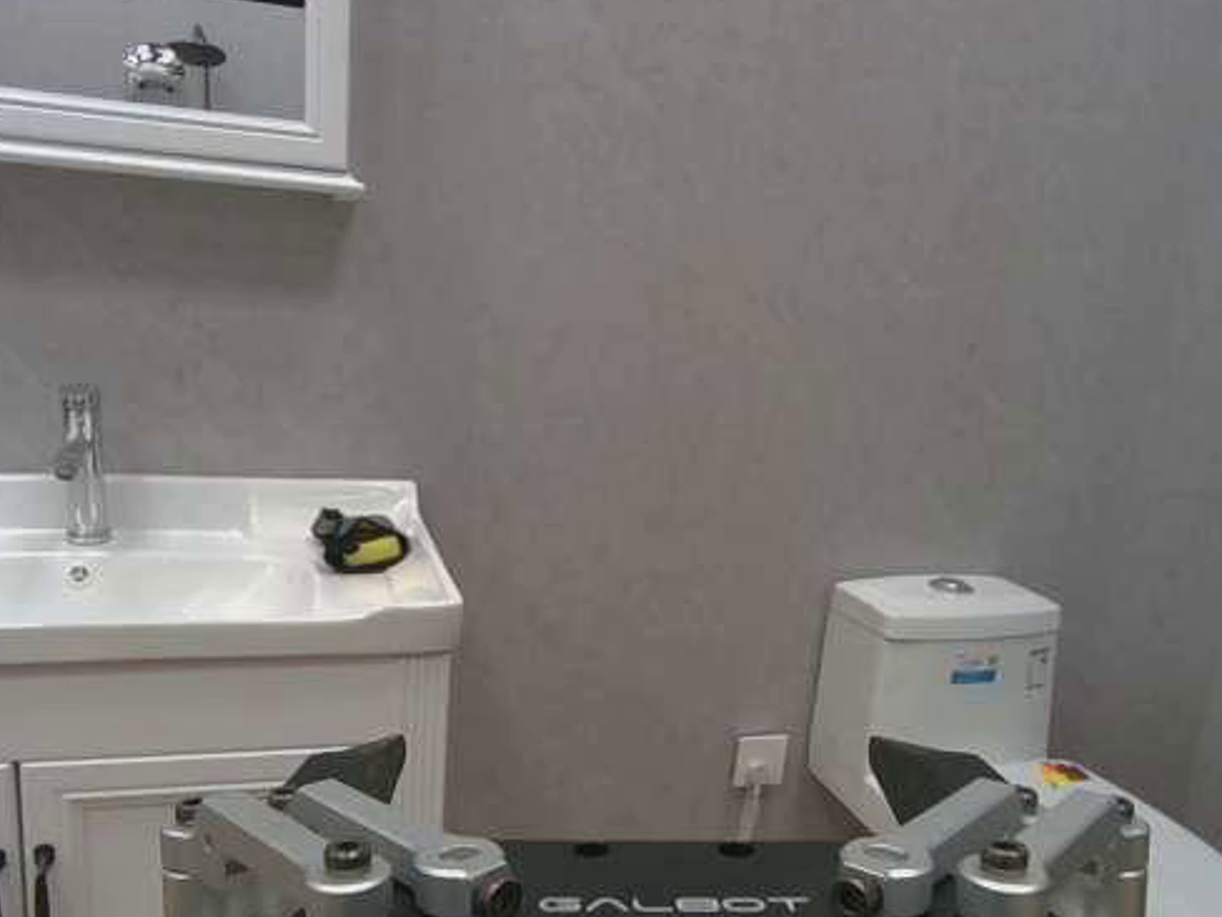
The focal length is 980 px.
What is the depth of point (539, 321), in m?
1.37
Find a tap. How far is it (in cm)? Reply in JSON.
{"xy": [78, 462], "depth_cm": 115.7}
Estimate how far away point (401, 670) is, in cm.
94.2
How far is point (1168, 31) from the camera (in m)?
1.55
